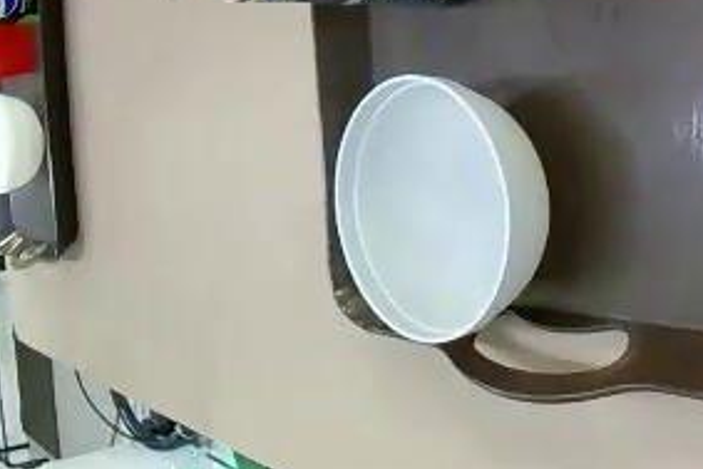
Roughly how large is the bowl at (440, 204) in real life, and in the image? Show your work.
Real span ≈ 11.3 cm
Opposite edges: (442, 80), (442, 343)
Span in pixels = 343 - 80 = 263 px
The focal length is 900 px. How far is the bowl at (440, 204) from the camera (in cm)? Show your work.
Depth = focal length × real span / span in pixels = 900 × 11.3 / 263 = 38.7 cm
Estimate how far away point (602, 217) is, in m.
0.345
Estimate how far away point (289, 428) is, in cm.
59.9
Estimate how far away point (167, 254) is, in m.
0.739
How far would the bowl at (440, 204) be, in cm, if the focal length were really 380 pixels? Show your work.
Depth = focal length × real span / span in pixels = 380 × 11.3 / 263 = 16.3 cm
